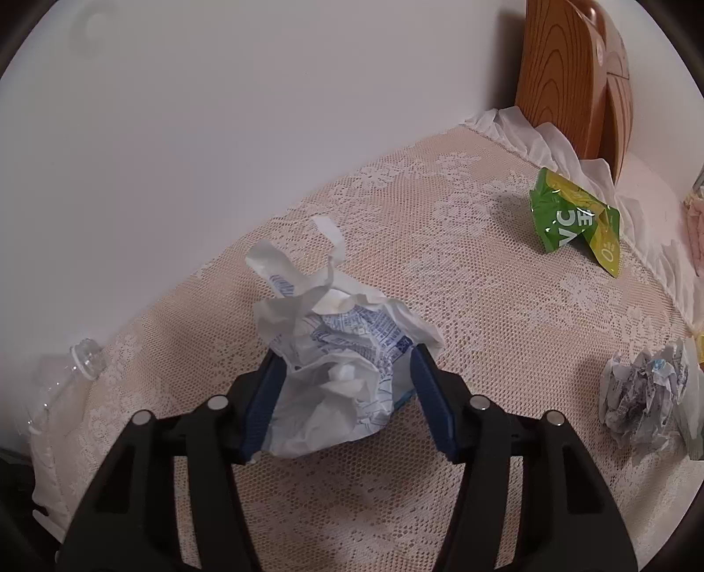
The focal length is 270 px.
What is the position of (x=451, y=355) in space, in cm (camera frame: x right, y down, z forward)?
(5.2, 3.4, 12.6)

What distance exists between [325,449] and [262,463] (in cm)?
3.4

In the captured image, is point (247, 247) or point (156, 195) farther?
point (247, 247)

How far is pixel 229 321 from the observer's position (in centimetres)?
15.0

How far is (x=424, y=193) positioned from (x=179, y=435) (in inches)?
7.82

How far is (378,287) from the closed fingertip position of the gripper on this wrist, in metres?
0.043

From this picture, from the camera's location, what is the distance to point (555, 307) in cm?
12.8

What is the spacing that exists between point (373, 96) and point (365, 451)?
0.740ft

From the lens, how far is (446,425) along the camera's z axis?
0.068 m

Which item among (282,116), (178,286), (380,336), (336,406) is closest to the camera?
(336,406)

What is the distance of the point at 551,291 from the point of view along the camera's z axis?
133 millimetres

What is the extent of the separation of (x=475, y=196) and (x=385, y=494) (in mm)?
197

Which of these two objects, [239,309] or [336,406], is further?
[239,309]

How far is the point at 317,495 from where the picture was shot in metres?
0.099

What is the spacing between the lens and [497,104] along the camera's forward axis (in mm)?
237

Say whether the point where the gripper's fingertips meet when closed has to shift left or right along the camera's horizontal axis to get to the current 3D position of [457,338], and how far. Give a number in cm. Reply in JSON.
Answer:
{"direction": "right", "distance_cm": 5.7}

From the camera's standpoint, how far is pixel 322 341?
0.326 ft

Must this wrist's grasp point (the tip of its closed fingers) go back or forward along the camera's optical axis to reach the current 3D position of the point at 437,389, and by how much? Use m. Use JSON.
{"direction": "back", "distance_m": 0.049}

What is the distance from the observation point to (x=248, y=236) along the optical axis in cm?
18.4

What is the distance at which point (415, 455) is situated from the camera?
104mm

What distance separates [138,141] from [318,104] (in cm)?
11.5

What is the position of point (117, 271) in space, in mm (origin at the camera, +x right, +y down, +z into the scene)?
(-155, -11, 135)

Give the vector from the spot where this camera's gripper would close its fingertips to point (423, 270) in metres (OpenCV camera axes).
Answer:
(0.045, -0.044, 0.022)

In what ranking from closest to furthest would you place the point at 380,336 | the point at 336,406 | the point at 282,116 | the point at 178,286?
the point at 336,406 → the point at 380,336 → the point at 282,116 → the point at 178,286

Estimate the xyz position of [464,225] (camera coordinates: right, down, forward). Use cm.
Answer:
(7.8, -4.1, 16.5)

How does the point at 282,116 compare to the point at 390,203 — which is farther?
the point at 390,203

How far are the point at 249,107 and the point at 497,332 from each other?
0.189 m
